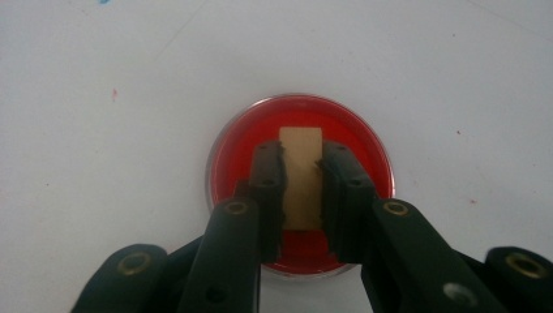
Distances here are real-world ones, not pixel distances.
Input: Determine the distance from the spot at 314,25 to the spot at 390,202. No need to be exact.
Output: About 0.12 m.
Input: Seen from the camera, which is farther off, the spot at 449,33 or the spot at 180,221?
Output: The spot at 449,33.
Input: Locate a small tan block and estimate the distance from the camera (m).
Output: 301,171, 0.10 m
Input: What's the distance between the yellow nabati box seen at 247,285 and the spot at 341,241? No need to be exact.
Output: Not in view.
